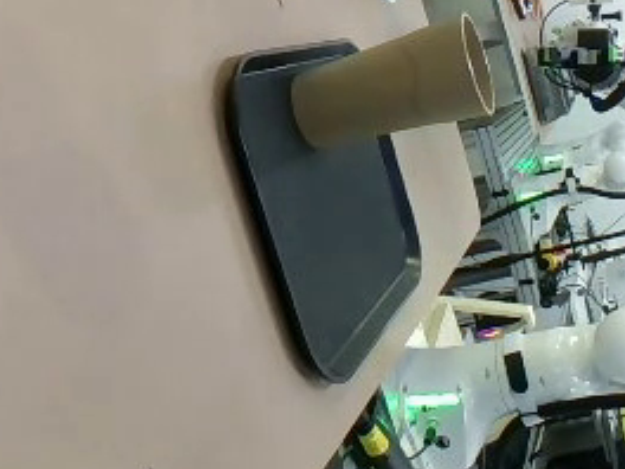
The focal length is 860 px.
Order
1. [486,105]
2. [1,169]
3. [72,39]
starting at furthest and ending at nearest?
[486,105] > [72,39] > [1,169]

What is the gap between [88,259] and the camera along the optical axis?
0.438m

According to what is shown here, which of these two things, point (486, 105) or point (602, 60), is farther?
point (602, 60)

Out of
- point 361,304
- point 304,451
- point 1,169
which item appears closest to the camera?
point 1,169

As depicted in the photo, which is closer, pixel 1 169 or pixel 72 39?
pixel 1 169

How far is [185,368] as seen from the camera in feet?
1.629

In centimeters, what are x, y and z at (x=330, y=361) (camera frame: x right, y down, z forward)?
(1.3, 10.0, 67.2)

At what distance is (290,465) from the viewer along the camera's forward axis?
58.3 centimetres

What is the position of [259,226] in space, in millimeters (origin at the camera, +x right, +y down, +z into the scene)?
(-39, -6, 619)

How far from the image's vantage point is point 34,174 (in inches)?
16.14

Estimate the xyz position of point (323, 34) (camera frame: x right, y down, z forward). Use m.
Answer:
(0.009, -0.195, 0.827)

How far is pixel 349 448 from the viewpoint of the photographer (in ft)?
3.371

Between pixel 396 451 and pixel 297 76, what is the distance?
0.521 m

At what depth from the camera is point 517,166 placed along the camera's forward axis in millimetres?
2733

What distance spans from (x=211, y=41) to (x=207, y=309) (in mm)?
200

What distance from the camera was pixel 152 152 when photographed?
511 mm

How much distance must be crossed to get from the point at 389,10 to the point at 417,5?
17.1cm

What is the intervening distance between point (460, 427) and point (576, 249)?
1.668 metres

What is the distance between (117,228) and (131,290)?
34mm

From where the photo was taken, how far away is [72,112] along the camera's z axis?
447 mm

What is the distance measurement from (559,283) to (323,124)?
2.220 metres

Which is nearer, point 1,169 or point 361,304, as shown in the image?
point 1,169

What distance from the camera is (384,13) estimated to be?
104.6cm
